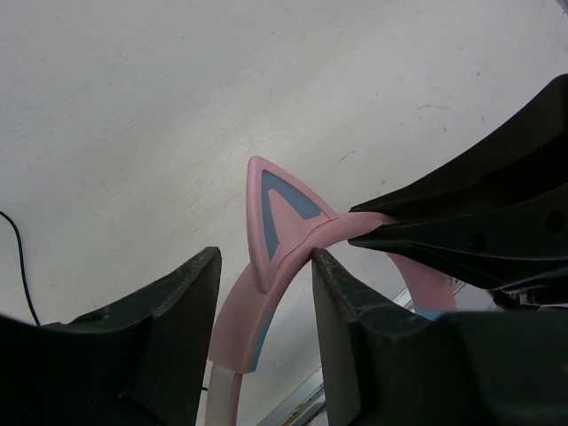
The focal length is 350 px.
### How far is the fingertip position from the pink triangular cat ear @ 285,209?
2.2 cm

